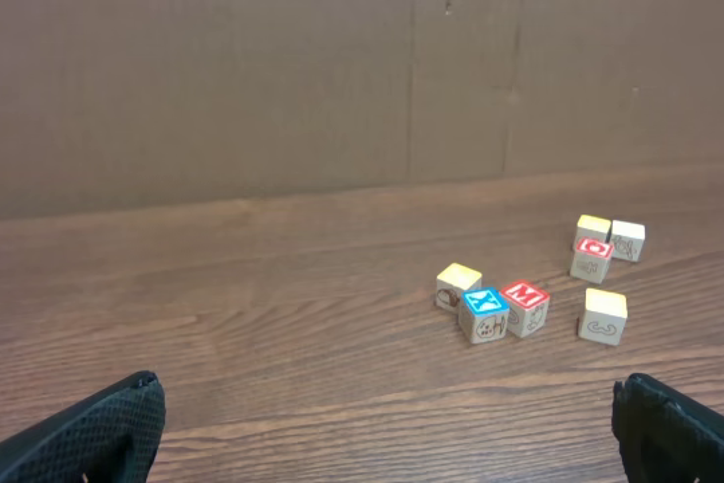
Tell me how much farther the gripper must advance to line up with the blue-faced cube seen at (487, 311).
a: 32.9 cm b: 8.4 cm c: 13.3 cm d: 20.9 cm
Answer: d: 20.9 cm
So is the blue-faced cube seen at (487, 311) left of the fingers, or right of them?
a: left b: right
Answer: b: right
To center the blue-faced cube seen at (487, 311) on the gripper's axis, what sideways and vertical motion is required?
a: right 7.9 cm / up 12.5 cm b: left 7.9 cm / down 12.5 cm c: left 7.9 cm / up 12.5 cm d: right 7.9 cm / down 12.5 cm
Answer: d: right 7.9 cm / down 12.5 cm
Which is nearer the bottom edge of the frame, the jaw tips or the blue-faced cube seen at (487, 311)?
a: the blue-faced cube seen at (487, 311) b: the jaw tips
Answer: b: the jaw tips
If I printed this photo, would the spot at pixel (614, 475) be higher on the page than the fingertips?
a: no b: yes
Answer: a: no
